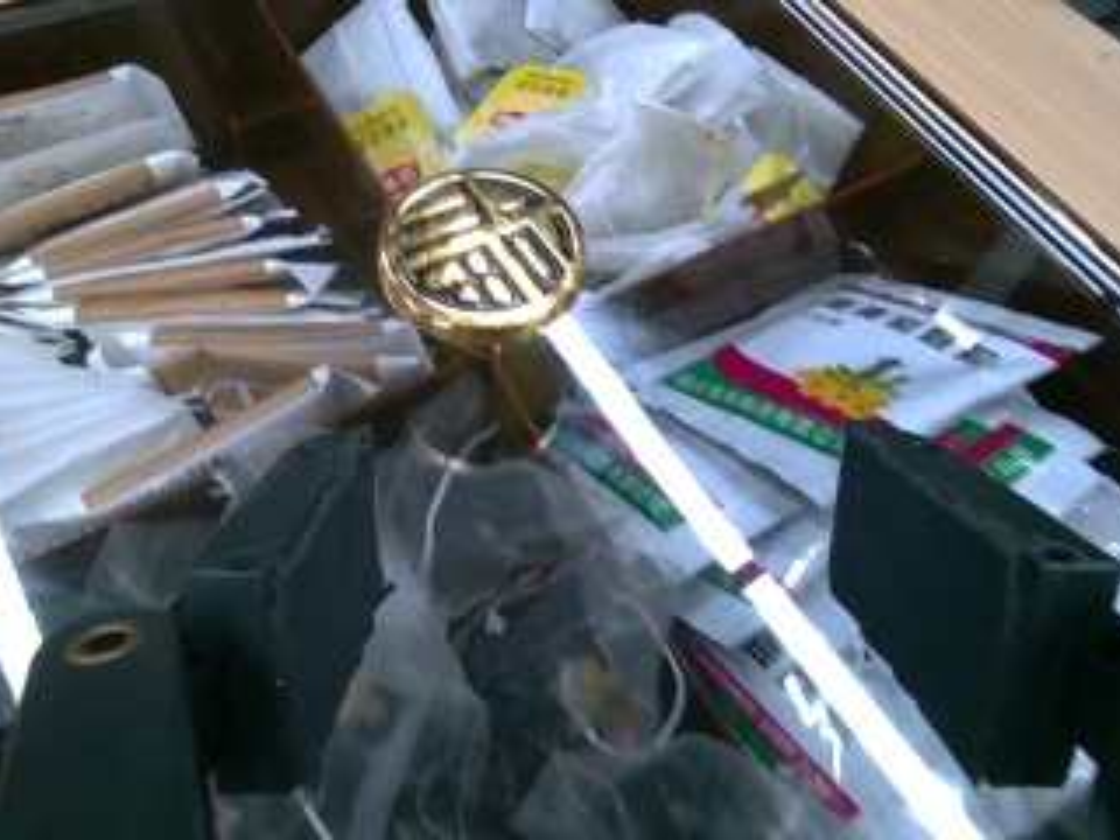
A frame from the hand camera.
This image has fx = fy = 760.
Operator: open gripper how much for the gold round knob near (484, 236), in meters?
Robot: Side to side, the width of the gold round knob near (484, 236) is about 0.032 meters.
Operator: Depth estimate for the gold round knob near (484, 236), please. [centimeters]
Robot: The gold round knob near (484, 236) appears at a camera distance of 12.2 centimeters.
